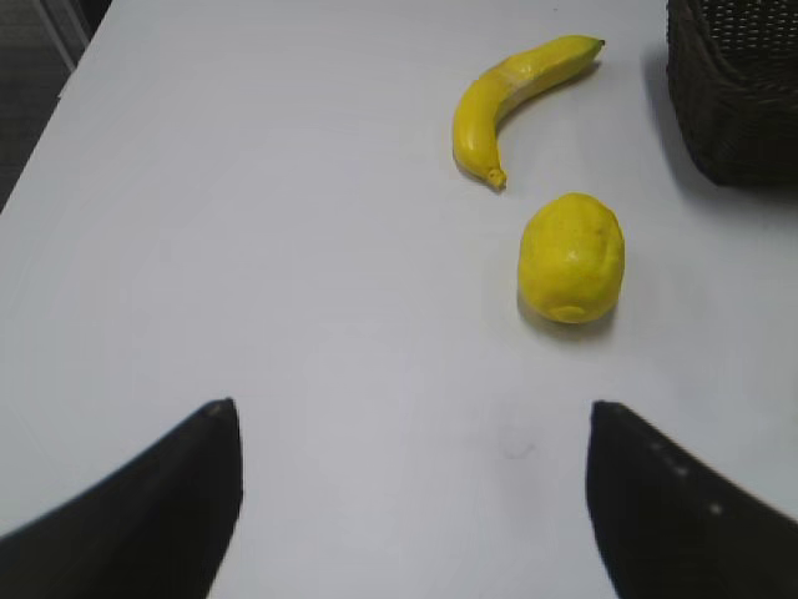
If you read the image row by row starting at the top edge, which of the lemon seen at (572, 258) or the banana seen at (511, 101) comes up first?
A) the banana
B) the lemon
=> A)
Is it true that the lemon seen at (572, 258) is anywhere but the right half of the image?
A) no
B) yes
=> A)
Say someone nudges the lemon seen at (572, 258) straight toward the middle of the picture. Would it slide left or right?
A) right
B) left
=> B)
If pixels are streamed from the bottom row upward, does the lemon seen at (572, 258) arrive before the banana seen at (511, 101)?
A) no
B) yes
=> B)
